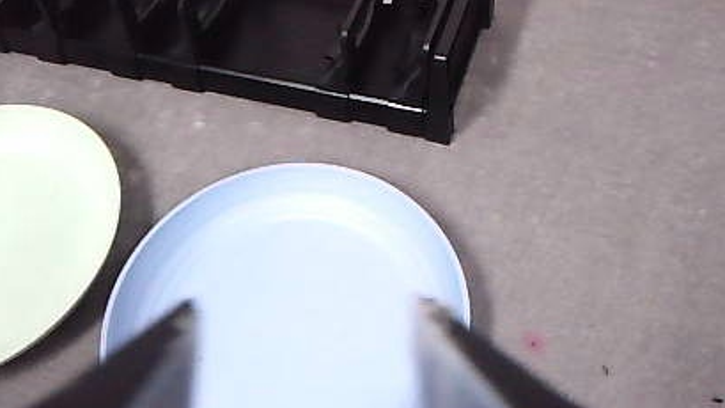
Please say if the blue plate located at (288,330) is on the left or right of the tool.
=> left
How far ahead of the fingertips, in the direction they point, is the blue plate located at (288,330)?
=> 271 millimeters
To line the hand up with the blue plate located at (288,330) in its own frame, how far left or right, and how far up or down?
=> left by 17 millimeters, down by 179 millimeters
